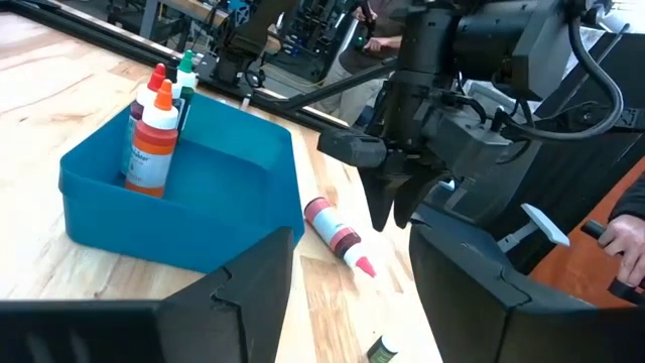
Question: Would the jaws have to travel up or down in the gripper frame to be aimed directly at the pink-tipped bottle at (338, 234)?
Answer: down

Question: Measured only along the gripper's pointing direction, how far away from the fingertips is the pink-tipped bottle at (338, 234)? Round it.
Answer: approx. 10 inches

